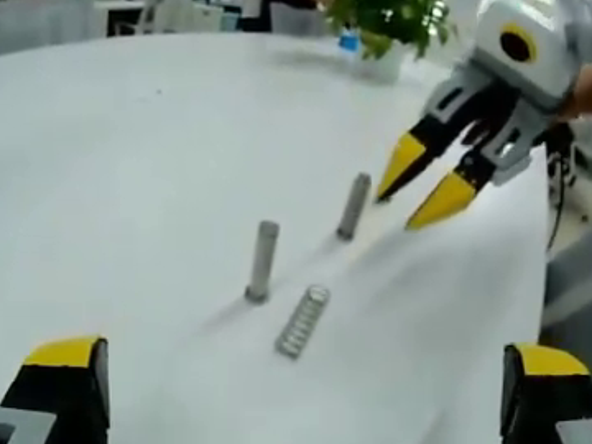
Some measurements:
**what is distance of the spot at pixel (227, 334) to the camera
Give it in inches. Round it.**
8 inches from the camera.

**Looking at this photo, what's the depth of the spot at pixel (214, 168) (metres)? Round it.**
0.35 metres or so.

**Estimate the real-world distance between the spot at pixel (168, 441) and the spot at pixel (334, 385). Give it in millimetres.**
Approximately 95 millimetres.

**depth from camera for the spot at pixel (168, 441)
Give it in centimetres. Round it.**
I'd say 14 centimetres.

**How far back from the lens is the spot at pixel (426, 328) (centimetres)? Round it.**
Depth: 22 centimetres.

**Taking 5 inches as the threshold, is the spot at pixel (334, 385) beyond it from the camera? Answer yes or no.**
yes

